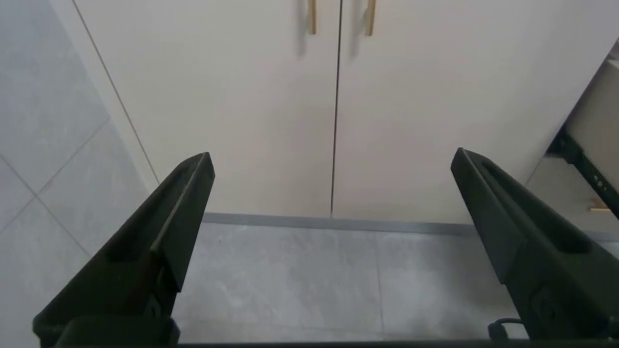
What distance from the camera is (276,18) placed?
468 mm

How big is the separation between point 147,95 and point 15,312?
377 millimetres

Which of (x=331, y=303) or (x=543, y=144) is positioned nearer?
(x=543, y=144)

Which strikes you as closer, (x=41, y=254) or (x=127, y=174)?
(x=41, y=254)

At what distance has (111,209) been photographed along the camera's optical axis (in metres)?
0.633

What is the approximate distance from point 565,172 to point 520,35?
1.085ft

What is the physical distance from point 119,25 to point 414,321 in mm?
791

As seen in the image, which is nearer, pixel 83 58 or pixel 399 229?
pixel 83 58

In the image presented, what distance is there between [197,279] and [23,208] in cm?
40.4

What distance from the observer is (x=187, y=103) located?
57.5 centimetres

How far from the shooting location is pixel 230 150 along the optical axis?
0.646m

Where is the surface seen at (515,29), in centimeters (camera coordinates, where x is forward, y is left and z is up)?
(46.4, -29.6, 20.9)

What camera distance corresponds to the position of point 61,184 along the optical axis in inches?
20.33

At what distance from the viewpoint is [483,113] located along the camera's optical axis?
56.3 cm

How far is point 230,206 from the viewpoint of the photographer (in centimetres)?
76.6

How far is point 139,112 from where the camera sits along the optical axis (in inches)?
23.32

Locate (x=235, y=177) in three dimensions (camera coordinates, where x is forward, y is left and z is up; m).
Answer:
(0.700, 0.162, -0.007)

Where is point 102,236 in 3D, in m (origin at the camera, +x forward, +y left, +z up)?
(0.612, 0.398, -0.119)

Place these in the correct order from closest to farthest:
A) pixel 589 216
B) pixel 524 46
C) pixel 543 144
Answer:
pixel 524 46 < pixel 543 144 < pixel 589 216

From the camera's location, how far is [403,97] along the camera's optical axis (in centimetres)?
54.9

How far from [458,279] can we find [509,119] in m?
0.412

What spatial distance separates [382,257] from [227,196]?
41.7cm

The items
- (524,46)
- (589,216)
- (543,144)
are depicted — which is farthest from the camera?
(589,216)
